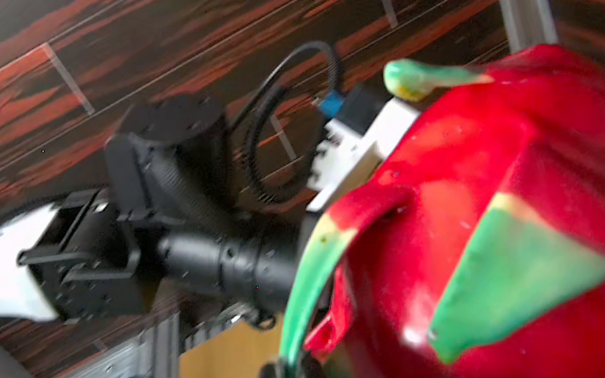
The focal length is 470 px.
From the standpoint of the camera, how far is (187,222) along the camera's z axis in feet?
0.925

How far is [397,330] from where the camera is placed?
10.0 cm

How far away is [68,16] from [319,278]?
625 mm

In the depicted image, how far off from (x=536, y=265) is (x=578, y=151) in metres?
0.025

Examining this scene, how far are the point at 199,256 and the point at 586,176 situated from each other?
236 mm

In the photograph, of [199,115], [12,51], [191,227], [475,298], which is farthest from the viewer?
[12,51]

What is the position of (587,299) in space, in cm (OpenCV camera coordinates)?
(5.3, 1.8, 9.5)

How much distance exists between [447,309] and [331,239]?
0.080ft

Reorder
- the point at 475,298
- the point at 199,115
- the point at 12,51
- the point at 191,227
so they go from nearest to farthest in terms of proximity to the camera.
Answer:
1. the point at 475,298
2. the point at 199,115
3. the point at 191,227
4. the point at 12,51

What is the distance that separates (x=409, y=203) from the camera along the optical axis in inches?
4.01

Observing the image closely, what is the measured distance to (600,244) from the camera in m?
0.093

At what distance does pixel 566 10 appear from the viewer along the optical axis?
0.657 m

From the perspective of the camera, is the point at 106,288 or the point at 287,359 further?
the point at 106,288

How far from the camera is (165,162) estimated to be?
0.838 ft

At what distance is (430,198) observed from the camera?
10.0 centimetres

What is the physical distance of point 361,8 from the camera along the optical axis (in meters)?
0.676

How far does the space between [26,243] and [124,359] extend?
0.596 metres

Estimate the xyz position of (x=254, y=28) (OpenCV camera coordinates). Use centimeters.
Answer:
(-6.9, -21.8, 65.4)

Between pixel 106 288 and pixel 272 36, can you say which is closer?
pixel 106 288

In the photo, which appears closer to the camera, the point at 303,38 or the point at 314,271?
the point at 314,271

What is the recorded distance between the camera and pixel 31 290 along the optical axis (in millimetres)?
313

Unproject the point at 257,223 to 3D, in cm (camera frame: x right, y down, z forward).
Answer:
(-2.8, 1.8, 29.2)

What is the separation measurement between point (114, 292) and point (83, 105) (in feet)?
1.435
